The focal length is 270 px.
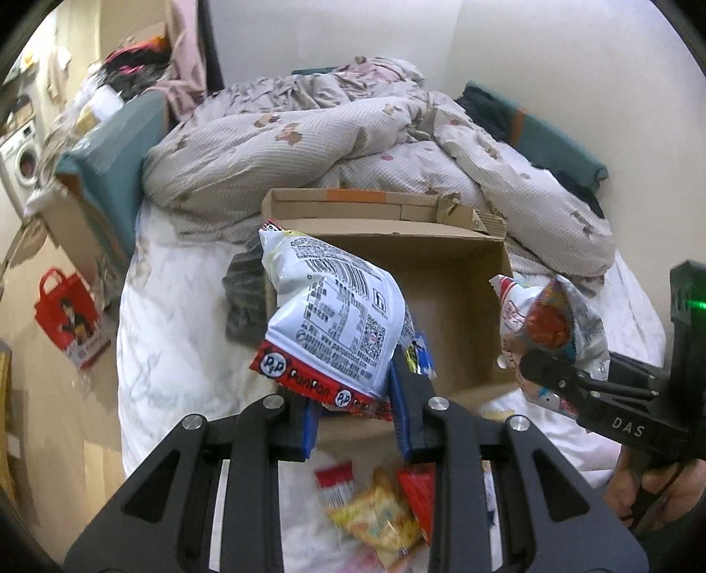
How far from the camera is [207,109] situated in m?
0.687

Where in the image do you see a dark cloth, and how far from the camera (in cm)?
[243, 300], 31.4 cm

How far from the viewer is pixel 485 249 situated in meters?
0.326

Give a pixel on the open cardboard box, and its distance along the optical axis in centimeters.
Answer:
(463,309), 37.6 centimeters

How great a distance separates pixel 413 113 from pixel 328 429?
30.00 inches

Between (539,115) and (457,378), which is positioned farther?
(539,115)

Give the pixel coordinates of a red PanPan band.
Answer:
(310, 381)

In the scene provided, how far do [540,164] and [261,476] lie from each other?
133.7cm

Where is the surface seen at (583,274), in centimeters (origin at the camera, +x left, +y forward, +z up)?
(-49.8, 43.8, 1.8)

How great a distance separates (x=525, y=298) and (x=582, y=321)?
51mm

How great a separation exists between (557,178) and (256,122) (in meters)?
1.067

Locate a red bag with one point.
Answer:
(66,318)

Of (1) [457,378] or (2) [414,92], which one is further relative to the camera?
(2) [414,92]

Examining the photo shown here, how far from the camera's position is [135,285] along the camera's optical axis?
0.348m

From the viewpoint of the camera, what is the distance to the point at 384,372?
10.1 centimetres

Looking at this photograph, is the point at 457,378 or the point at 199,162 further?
the point at 199,162

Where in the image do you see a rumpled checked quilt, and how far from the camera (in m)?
(353, 128), 0.431 m

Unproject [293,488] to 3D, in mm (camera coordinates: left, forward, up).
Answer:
(66, 224, -219)

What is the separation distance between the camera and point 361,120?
17.23 inches

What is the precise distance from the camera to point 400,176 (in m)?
0.523

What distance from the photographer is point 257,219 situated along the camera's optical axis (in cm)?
44.9

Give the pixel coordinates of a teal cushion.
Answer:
(106, 168)

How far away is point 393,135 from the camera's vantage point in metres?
0.528
